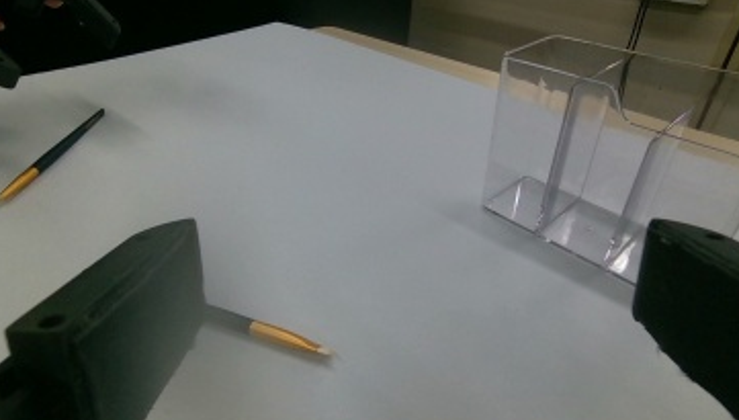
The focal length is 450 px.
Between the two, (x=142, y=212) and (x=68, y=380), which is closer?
(x=68, y=380)

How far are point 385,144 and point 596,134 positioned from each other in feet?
0.603

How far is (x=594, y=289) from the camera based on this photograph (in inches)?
9.16

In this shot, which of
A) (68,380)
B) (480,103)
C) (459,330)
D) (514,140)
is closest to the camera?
(68,380)

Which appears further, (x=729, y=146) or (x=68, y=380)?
(x=729, y=146)

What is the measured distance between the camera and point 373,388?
190 mm

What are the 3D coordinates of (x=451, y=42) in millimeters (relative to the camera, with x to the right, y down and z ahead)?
(317, -648, 1699)

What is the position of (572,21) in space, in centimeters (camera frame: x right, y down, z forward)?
(63.7, -59.2, 137.0)

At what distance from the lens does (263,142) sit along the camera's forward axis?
37.3cm

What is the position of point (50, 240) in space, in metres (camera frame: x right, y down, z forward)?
(-0.196, 0.019, 0.274)

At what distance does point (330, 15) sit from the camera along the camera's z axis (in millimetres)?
1152

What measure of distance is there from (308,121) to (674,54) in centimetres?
128.5

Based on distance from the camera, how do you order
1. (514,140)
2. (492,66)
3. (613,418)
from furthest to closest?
(492,66) > (514,140) > (613,418)

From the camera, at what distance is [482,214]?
28.8cm

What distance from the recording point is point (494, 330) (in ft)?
0.699

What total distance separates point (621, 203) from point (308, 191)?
19.3 cm

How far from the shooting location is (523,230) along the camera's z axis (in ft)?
0.897

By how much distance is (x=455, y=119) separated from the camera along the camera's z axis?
40.3cm

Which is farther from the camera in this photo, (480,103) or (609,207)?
(480,103)

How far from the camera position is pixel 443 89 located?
1.521 ft

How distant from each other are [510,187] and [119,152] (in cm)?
30.6

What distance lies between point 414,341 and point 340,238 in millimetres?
85

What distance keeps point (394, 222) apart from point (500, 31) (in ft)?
4.864
